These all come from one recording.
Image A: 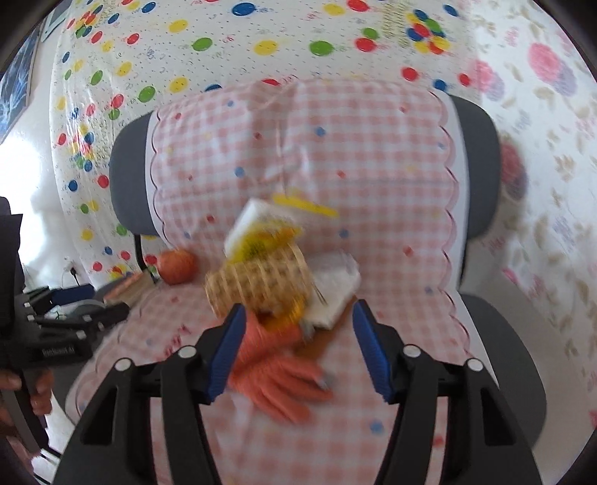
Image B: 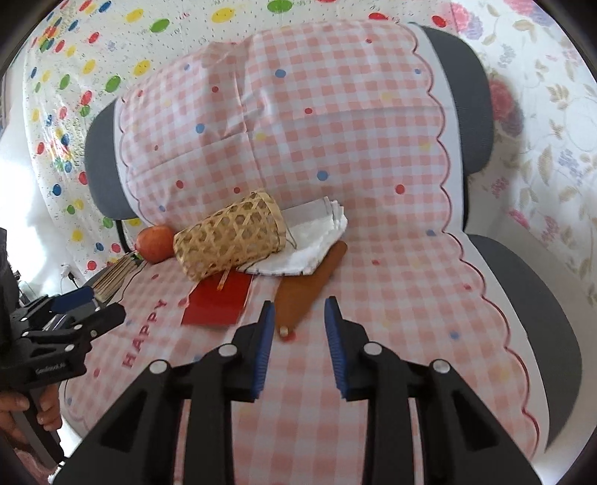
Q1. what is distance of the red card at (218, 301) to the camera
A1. around 0.251 m

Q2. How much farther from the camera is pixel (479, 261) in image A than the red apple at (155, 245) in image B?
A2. 0.187 m

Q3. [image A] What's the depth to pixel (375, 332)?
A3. around 0.081 m

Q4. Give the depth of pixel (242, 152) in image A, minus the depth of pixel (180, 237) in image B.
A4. 0.062 m

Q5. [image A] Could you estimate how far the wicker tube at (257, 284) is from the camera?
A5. around 0.285 m

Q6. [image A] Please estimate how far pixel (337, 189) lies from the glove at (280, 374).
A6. around 0.258 m

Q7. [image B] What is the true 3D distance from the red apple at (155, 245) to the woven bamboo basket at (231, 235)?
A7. around 0.200 m

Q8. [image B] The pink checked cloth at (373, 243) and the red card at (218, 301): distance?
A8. around 0.225 m

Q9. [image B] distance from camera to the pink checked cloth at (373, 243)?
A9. around 0.322 m

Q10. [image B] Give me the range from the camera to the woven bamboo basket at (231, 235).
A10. around 0.266 m

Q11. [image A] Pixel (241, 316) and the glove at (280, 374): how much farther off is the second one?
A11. around 0.117 m

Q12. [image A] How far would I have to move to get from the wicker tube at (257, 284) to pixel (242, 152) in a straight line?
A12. around 0.194 m

